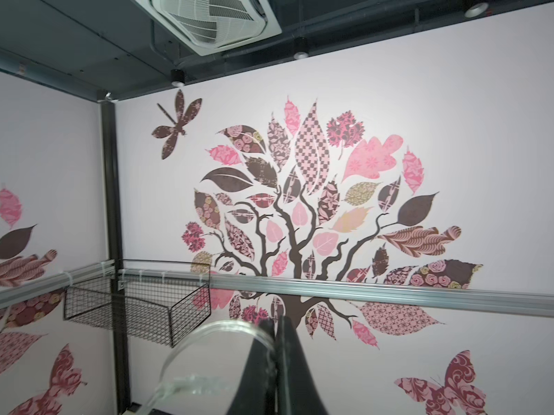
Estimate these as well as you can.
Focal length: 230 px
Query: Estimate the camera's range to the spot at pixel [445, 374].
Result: It's about 54.8cm away.
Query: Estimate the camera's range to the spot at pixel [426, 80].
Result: It's about 50.9cm away.
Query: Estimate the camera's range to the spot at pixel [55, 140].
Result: It's about 63.8cm away.
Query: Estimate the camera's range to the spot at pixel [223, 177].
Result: It's about 66.9cm away.
